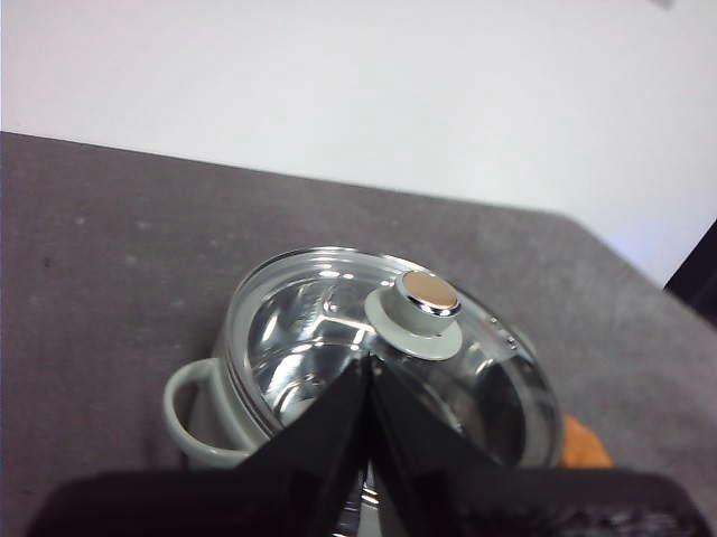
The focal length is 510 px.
Is the pot seen at (212,408) nearer the camera than pixel (490,176) is?
A) No
B) Yes
B) Yes
Pixel (276,474) and pixel (450,128): which is further from the camera?
A) pixel (450,128)
B) pixel (276,474)
A) pixel (450,128)
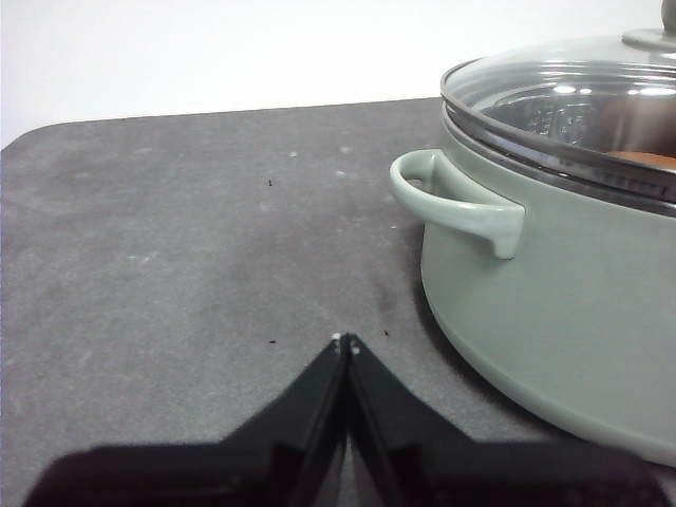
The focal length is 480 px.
Is the pot seen at (550,306) nearer the camera than pixel (144,425) is?
A) No
B) Yes
B) Yes
Pixel (530,259) and pixel (492,30): which is further from the camera?
A) pixel (492,30)
B) pixel (530,259)
A) pixel (492,30)
